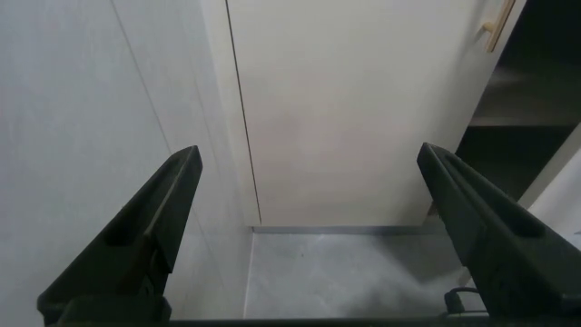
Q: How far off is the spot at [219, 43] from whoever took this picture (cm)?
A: Around 48.2cm
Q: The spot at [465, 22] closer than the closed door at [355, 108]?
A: Yes
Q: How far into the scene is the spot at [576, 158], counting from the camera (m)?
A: Around 0.489m
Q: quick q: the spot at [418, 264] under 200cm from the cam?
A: Yes
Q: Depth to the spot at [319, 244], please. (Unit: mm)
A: Around 826mm
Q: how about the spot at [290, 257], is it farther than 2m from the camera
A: No
